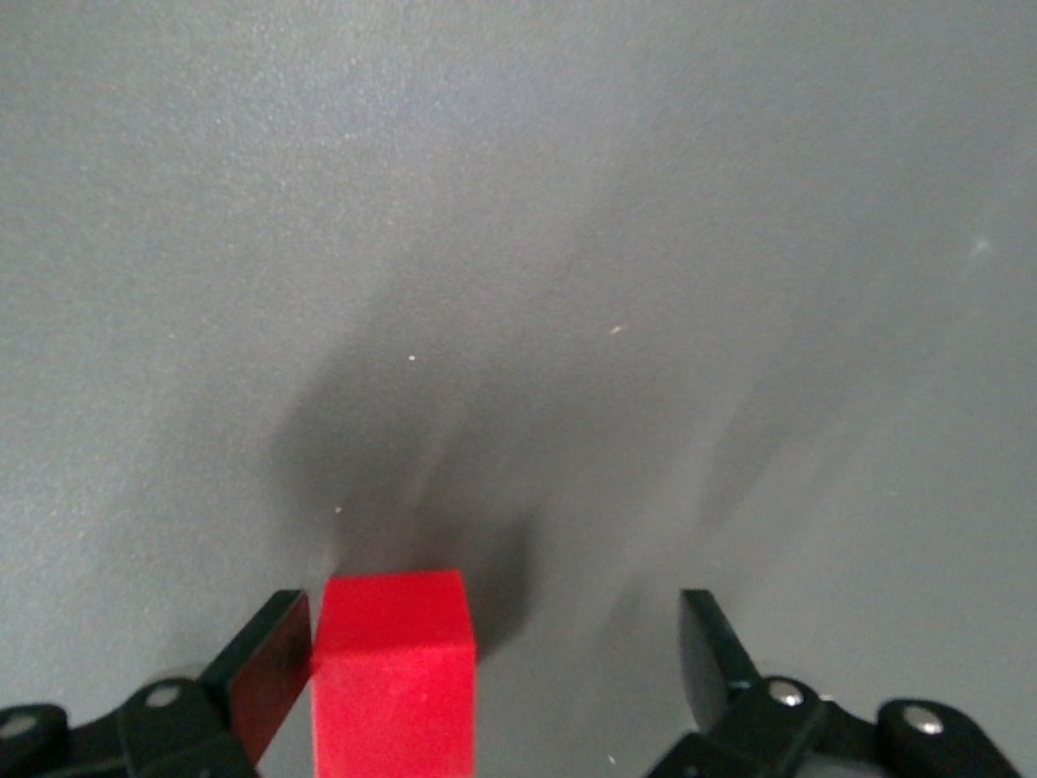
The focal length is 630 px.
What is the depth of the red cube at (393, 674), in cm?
12.8
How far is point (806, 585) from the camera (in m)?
0.191
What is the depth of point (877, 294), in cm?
17.7
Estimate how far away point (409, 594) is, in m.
0.151
